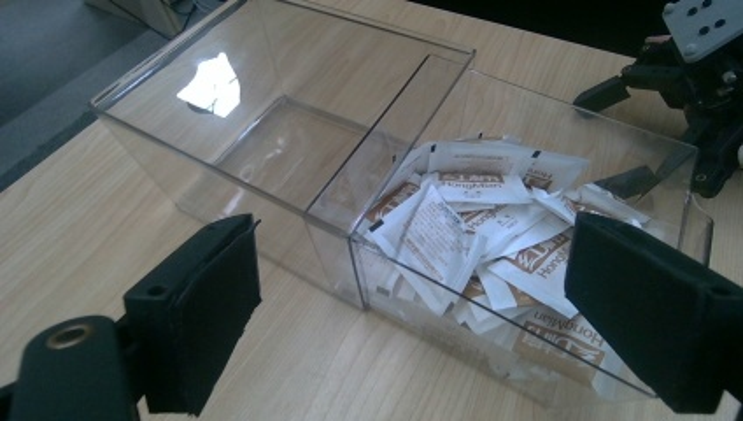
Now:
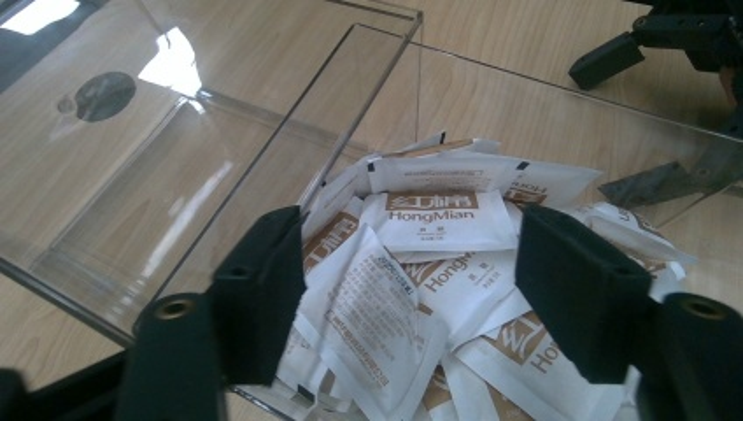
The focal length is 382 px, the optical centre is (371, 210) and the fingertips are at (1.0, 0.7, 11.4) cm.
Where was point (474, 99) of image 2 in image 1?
[502, 113]
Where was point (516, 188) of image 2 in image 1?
[530, 174]
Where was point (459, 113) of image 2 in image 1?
[492, 121]
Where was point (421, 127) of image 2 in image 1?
[464, 129]
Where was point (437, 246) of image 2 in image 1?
[476, 200]
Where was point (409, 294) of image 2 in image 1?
[459, 225]
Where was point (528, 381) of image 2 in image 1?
[535, 282]
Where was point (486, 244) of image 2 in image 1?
[509, 201]
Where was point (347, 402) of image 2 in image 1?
[413, 293]
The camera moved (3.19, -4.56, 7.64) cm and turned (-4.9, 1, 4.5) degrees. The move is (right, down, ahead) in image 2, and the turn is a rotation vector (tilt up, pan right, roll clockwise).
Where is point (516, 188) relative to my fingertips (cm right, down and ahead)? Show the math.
In image 1: (530, 174)
Lens distortion: small
Corrected for the turn = (530, 174) rotated by (4.9, -1, -4.5) degrees = (520, 129)
Disparity in y = 129 - 188 = -59 px
Pixels from centre = 129 - 210 = -81 px
Depth = (focal length * move down - pixels from centre * move ahead) / disparity = (382 * (-4.56) - (-81) * 7.64) / (-59) = (-1741.92 - (-618.84)) / (-59) = -1123.08 / (-59) = 19.0 cm
Right of the camera = (x - centre x) * depth / focal length = (516 - 371) * 19.0 / 382 = 7.2 cm
Down from the camera = (y - centre y) * depth / focal length = (188 - 210) * 19.0 / 382 = -1.1 cm
Offset = (right, down, depth) - fingertips = (7.2, -1.1, 19.0) - (1.0, 0.7, 11.4) = (6.2, -1.8, 7.6) cm
Would closing now pinch that exact spot? no
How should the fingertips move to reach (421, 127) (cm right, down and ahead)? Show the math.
In image 1: (464, 129)
Lens distortion: small
Corrected for the turn = (464, 129) rotated by (4.9, -1, -4.5) degrees = (451, 88)
Disparity in y = 88 - 127 = -39 px
Pixels from centre = 88 - 210 = -122 px
Depth = (focal length * move down - pixels from centre * move ahead) / disparity = (382 * (-4.56) - (-122) * 7.64) / (-39) = (-1741.92 - (-932.08)) / (-39) = -809.84 / (-39) = 20.8 cm
Right of the camera = (x - centre x) * depth / focal length = (421 - 371) * 20.8 / 382 = 2.7 cm
Down from the camera = (y - centre y) * depth / focal length = (127 - 210) * 20.8 / 382 = -4.5 cm
Offset = (right, down, depth) - fingertips = (2.7, -4.5, 20.8) - (1.0, 0.7, 11.4) = (1.7, -5.2, 9.4) cm
Would closing now pinch that exact spot? no
